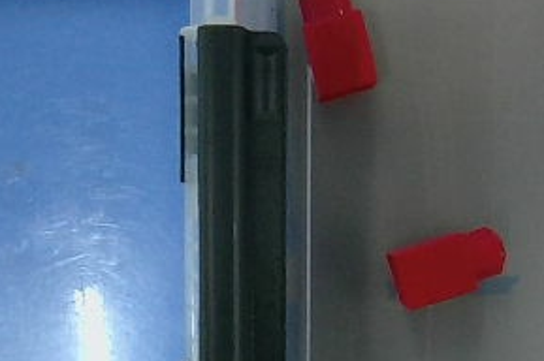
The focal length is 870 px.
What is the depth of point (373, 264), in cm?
47.9
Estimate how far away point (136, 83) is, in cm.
47.8
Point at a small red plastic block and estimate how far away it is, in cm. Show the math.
Pixel: (334, 25)
Edge pixels: (305, 45), (365, 31)
Apparent span = sqrt((365 - 305)^2 + (45 - 31)^2) = 62 px
Actual span: about 3.1 cm
Distance = focal length * actual span / apparent span = 870 * 3.1 / 62 = 43.5 cm
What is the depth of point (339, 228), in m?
0.48
